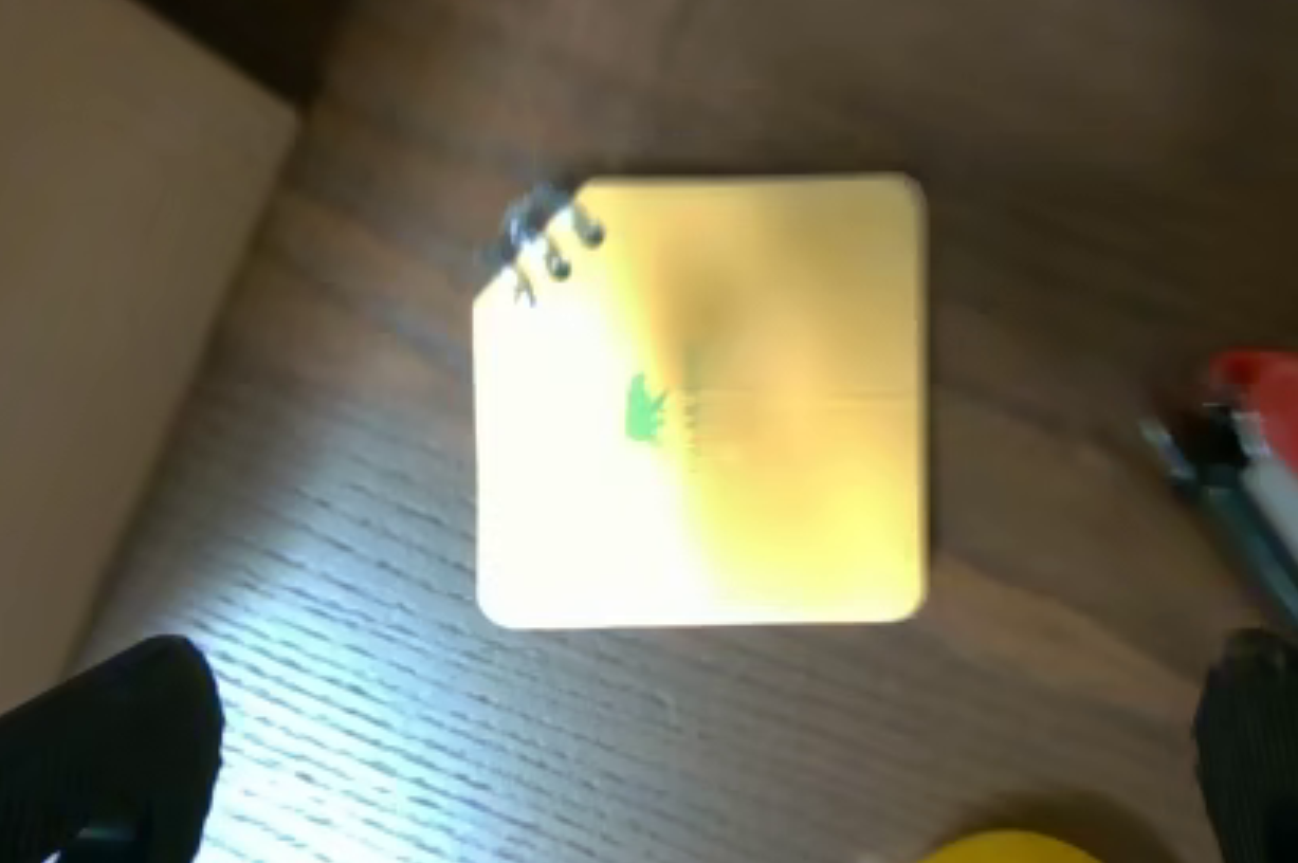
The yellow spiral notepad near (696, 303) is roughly 3.3 inches across.
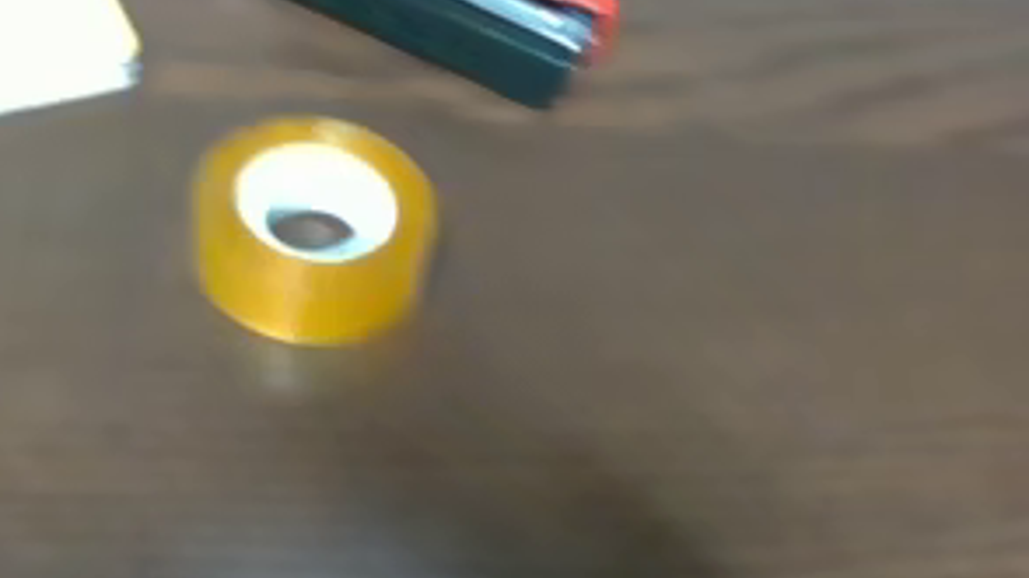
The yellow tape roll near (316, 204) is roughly 2.1 inches across.
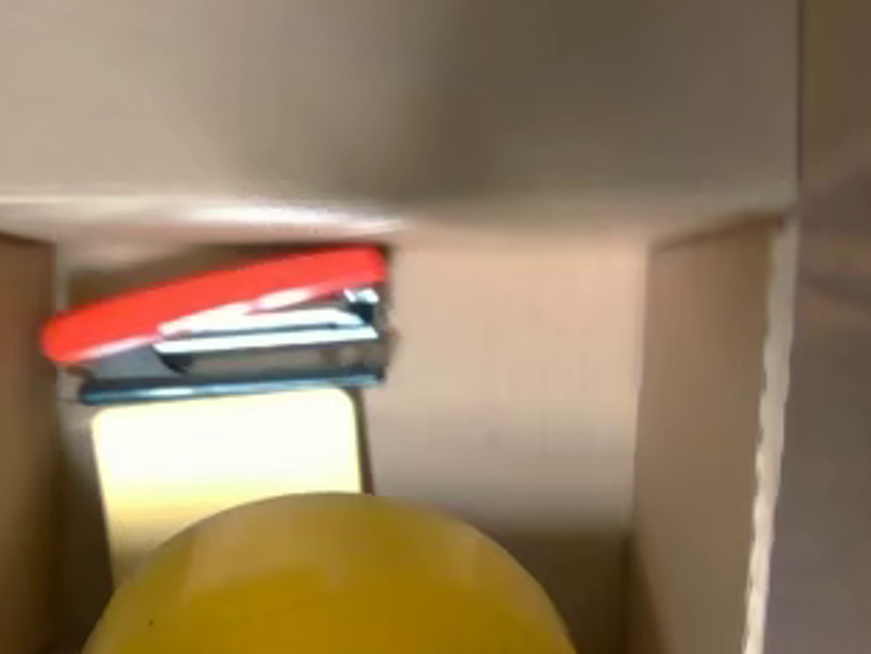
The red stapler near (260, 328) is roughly 1.4 inches across.
